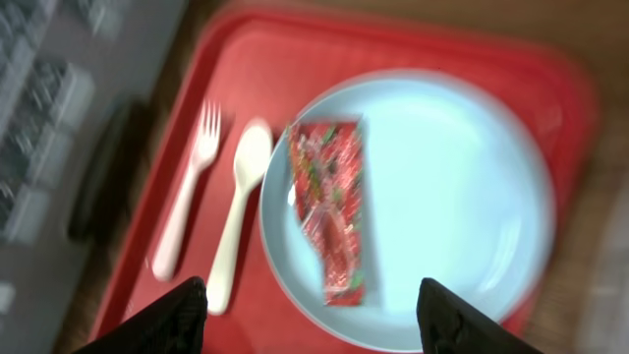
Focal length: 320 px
In this image, is the wrapper located at <329, 210> narrower than 8 cm?
(A) No (B) Yes
=> B
How far does the camera sit from the wrapper located at <329, 210>?
(A) 49.6 cm (B) 101.5 cm (C) 11.8 cm (D) 24.2 cm
=> D
What is the longest dimension of the wrapper located at <329, 210>?
(A) 14.2 cm (B) 8.0 cm
=> A
